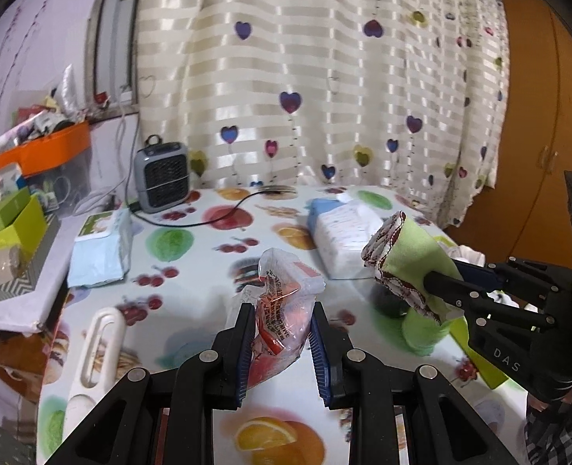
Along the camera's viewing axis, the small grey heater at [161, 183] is 410 mm out.
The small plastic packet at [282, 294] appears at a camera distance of 108 mm.
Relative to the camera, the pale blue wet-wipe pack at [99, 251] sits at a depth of 246 mm.
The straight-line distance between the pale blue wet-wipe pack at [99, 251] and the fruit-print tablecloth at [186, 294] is 135 mm.
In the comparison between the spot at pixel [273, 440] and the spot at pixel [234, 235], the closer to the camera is the spot at pixel [273, 440].
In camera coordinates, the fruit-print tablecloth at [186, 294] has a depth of 279 mm.
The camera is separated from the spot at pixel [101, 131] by 473 mm.
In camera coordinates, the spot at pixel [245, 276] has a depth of 320 mm.
